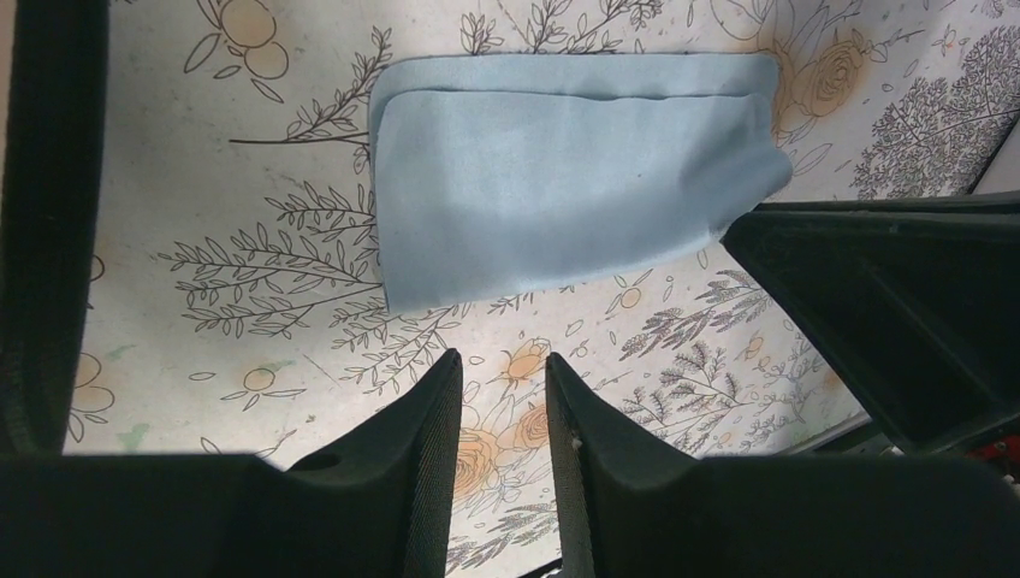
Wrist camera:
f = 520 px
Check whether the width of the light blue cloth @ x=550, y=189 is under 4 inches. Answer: yes
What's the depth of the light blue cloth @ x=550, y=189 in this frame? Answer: 15.9 centimetres
